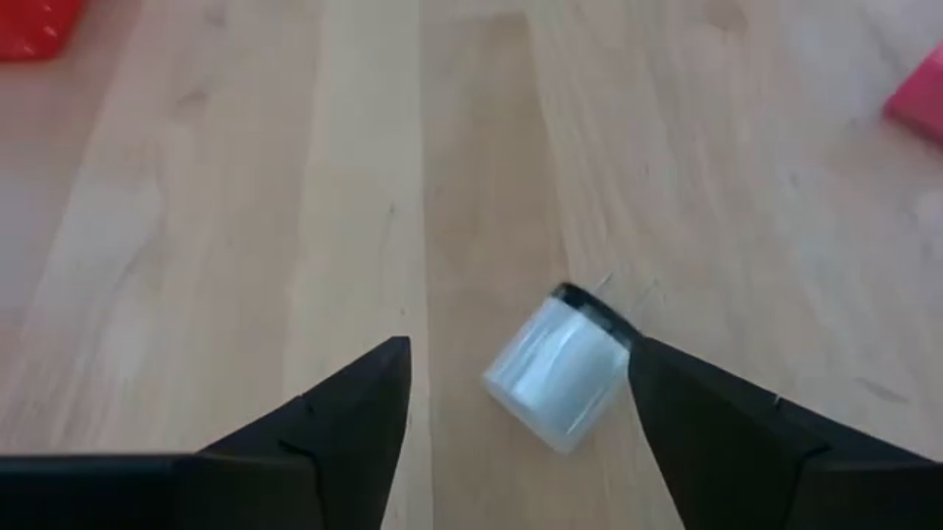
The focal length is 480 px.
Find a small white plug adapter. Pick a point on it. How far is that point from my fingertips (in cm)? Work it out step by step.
Where the fingertips would meet: pixel (519, 353), depth ≈ 11.0 cm
Small white plug adapter: pixel (559, 373), depth ≈ 11.6 cm
Forward = object depth - fingertip depth = 11.6 - 11.0 = 0.6 cm
Right of the fingertips ≈ 1.0 cm
Down from the fingertips ≈ 0.6 cm
Distance = sqrt(forward^2 + right^2 + down^2) = sqrt(0.6^2 + 1.0^2 + 0.6^2) = 1.3 cm
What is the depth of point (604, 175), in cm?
17.1
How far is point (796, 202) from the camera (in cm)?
16.1
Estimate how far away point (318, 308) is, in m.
0.156
